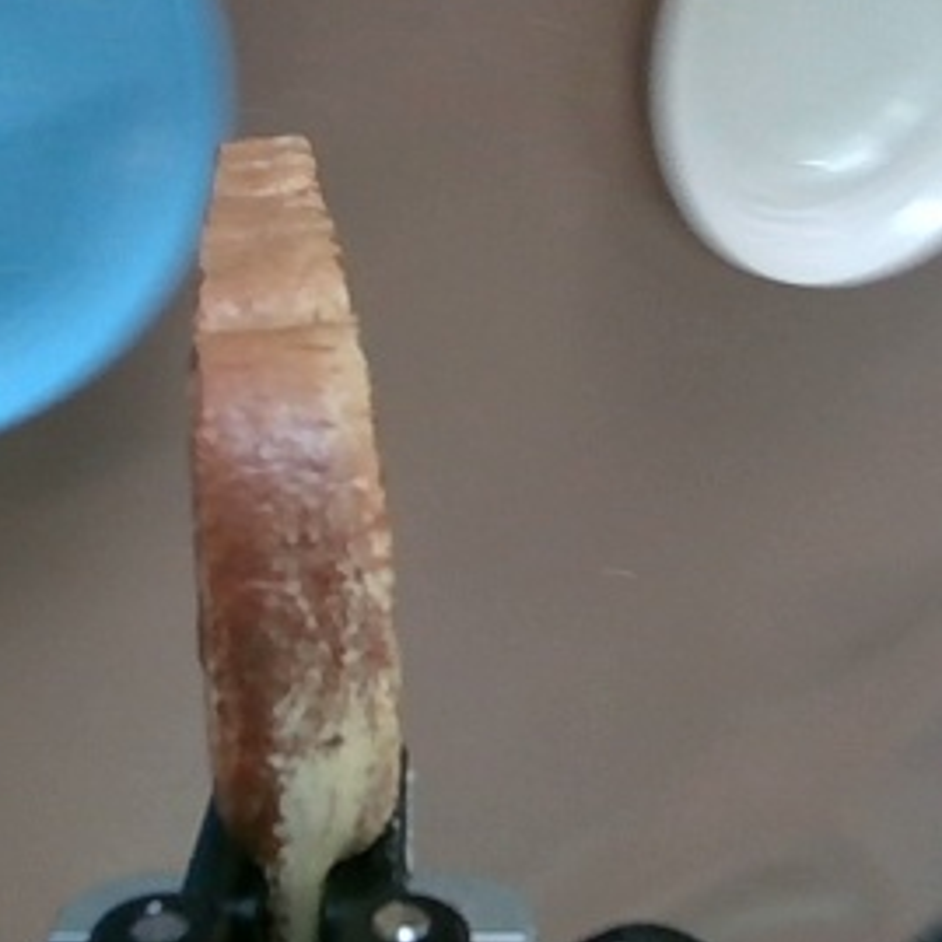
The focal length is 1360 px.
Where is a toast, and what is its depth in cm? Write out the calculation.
Location: (292, 537)
Edge pixels: (200, 638), (392, 629)
Apparent span = sqrt((392 - 200)**2 + (638 - 629)**2) = 192 px
Physical span ~ 1.9 cm
Depth = focal length * physical span / apparent span = 1360 * 1.9 / 192 = 13.5 cm
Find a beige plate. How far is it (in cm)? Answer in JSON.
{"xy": [884, 5], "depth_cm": 49.0}
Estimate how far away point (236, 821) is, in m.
0.133
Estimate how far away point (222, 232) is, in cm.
18.0
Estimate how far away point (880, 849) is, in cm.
76.5
